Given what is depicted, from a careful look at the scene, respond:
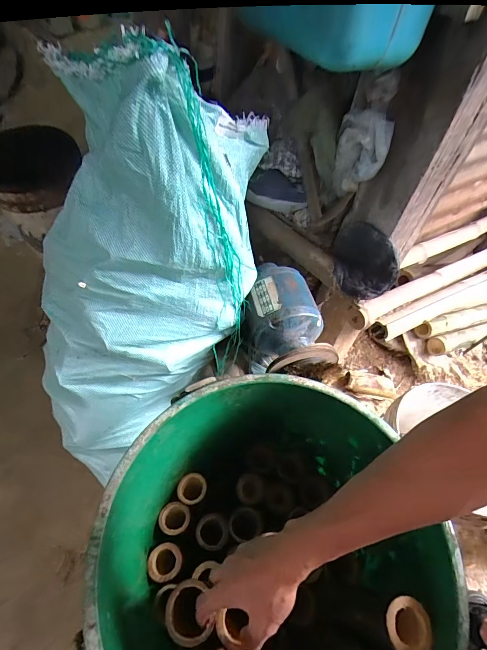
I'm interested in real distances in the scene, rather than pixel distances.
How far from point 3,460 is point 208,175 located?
3.076ft

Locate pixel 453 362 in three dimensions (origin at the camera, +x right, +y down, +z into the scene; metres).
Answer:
(0.746, 0.134, 1.209)

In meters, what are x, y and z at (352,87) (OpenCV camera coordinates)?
(0.190, -0.415, 0.609)

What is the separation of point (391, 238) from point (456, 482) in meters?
0.520

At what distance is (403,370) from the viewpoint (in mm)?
1230

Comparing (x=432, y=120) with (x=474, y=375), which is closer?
(x=432, y=120)

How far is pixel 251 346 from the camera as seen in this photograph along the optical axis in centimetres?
77.8

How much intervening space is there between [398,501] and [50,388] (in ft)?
2.266

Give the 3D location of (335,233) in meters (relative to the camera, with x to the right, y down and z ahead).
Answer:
(0.229, -0.226, 0.859)

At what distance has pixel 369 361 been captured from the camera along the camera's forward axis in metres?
1.247

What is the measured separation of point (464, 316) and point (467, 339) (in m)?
0.089

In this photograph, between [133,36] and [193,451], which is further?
[193,451]

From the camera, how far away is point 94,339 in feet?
2.084

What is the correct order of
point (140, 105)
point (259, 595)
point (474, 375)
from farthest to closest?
1. point (474, 375)
2. point (140, 105)
3. point (259, 595)

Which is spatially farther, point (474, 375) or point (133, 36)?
point (474, 375)

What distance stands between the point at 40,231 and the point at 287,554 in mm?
1151

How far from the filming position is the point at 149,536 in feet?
2.076

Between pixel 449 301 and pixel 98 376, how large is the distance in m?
0.887

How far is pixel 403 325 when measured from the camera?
850 millimetres

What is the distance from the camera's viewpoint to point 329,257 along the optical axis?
789 millimetres

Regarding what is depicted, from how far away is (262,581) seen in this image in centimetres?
35.1

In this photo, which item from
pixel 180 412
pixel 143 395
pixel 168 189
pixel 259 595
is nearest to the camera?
pixel 259 595

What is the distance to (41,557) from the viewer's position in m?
0.817
